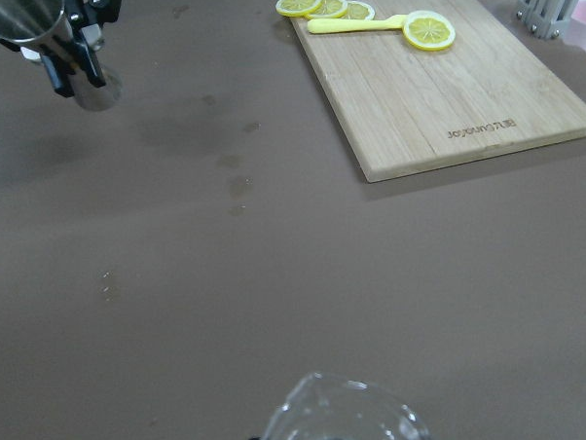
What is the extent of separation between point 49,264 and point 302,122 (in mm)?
266

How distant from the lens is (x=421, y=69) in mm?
485

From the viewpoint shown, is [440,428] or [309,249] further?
[309,249]

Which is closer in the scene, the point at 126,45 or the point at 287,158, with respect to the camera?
the point at 287,158

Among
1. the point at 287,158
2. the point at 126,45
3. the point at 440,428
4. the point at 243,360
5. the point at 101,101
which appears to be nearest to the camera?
the point at 440,428

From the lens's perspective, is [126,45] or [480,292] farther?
[126,45]

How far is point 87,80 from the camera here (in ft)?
1.096

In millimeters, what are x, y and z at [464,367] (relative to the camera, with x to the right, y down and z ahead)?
(117, 100, 305)

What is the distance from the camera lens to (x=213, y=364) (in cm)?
31.1

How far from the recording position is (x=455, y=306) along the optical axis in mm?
333

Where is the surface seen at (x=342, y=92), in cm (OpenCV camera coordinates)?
(5.1, -13.2, 46.5)

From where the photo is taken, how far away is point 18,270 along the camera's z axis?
1.191 feet

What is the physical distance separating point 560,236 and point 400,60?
9.89 inches

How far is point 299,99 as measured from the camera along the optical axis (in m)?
0.486

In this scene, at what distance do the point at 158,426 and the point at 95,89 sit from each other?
0.249m

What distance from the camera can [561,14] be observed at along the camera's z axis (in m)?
0.513

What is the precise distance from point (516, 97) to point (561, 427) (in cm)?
31.3

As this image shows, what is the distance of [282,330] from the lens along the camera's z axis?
32.5 cm

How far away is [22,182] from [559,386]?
468 millimetres

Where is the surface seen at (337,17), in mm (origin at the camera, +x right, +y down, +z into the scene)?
(54, -247, 545)

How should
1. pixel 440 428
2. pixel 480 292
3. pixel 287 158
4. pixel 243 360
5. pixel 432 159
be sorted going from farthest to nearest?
pixel 287 158 > pixel 432 159 > pixel 480 292 > pixel 243 360 > pixel 440 428

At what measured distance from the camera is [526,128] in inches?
16.61
